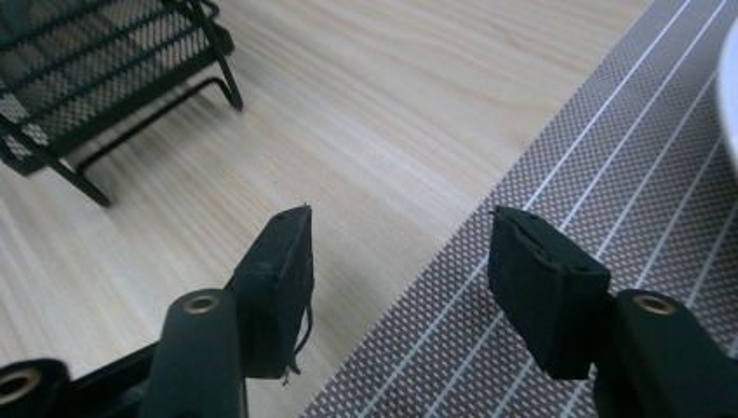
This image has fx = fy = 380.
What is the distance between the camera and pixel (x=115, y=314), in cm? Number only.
11.9
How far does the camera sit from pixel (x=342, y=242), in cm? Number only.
12.6
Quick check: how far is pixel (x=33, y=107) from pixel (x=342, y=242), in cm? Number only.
15.8
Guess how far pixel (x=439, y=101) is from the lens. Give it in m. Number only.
0.157
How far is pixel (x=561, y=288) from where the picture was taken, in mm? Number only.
66
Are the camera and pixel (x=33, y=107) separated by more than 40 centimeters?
No
